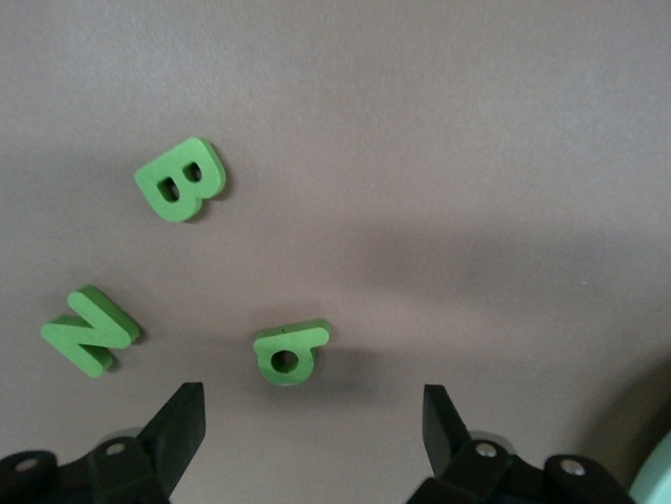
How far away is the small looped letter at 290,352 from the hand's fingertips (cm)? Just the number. 3
